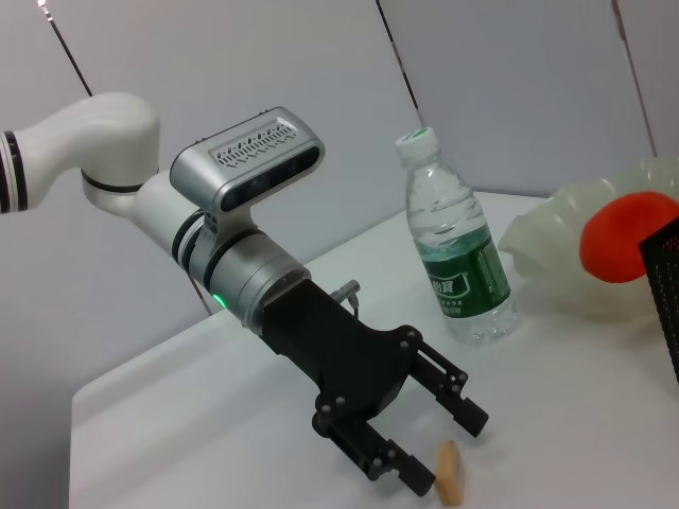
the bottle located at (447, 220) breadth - 58 mm
